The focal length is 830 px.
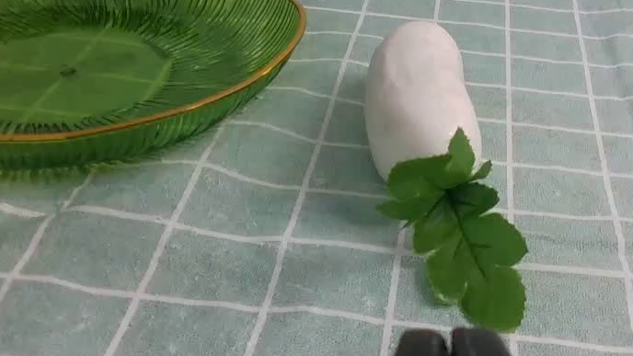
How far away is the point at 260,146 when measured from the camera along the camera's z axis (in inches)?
16.09

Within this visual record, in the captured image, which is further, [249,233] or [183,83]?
[183,83]

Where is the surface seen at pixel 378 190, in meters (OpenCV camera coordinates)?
(0.028, 0.006, 0.382)

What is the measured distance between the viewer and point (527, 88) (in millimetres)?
464

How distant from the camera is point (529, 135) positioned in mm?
423

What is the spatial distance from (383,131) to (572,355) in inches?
4.83

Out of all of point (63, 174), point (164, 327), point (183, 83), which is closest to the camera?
point (164, 327)

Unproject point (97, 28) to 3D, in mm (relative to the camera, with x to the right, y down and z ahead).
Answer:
(-126, -87, 508)

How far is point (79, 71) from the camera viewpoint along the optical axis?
0.467 meters

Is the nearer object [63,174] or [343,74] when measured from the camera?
[63,174]

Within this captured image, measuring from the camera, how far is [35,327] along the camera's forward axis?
1.024 ft

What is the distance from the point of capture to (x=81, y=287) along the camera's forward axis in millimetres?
329

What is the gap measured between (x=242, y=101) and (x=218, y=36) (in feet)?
0.360

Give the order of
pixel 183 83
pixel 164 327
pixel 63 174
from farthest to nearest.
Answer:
1. pixel 183 83
2. pixel 63 174
3. pixel 164 327

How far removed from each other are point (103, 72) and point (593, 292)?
28.4 cm

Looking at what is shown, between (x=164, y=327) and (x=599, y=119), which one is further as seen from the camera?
(x=599, y=119)

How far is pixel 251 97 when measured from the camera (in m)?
0.412

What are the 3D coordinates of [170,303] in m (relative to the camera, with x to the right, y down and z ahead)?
(-0.054, 0.047, 0.322)

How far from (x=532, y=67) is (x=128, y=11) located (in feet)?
0.803

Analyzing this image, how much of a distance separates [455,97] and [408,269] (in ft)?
0.255

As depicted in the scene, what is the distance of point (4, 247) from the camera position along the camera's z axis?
0.347m

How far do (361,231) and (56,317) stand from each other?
12.2cm

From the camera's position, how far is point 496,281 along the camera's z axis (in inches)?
12.46
